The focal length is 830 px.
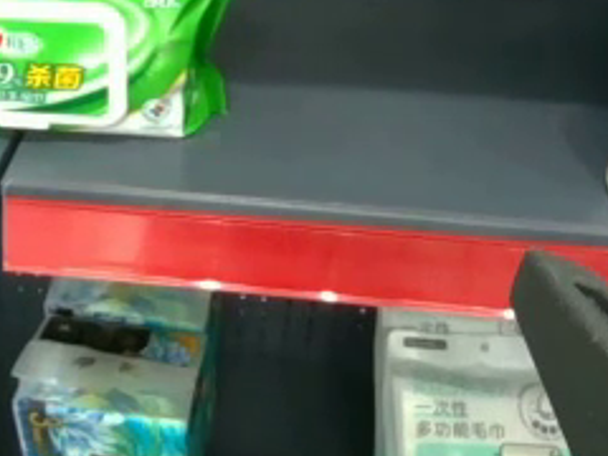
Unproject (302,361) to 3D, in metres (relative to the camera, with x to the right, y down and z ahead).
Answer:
(-0.003, 0.134, 0.834)

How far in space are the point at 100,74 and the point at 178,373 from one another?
0.248 m

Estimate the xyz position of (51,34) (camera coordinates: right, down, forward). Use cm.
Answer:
(-12.7, -9.8, 41.3)

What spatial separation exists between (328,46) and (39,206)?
249 mm

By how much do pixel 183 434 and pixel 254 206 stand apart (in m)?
0.223

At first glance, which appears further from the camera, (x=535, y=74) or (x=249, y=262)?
(x=535, y=74)

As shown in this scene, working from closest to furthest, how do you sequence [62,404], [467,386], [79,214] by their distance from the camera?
1. [79,214]
2. [62,404]
3. [467,386]

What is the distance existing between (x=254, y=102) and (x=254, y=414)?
37.9cm

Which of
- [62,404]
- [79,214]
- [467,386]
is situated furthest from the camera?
[467,386]

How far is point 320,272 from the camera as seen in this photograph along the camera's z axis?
1.429 ft

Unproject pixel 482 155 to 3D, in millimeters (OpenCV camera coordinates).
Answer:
(95, -38, 492)

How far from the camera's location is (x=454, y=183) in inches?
18.39

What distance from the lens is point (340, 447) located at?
2.581ft

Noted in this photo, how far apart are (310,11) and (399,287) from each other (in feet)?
0.862

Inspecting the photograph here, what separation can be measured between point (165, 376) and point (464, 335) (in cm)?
29.2

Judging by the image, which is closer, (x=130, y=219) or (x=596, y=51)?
(x=130, y=219)

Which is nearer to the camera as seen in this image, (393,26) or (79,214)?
(79,214)

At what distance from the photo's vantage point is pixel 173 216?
423mm

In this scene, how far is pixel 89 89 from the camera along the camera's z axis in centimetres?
43.5

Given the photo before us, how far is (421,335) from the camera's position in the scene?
75.2 centimetres

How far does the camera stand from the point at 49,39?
0.414 metres

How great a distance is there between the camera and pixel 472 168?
481mm

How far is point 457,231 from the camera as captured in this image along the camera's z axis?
43.8cm
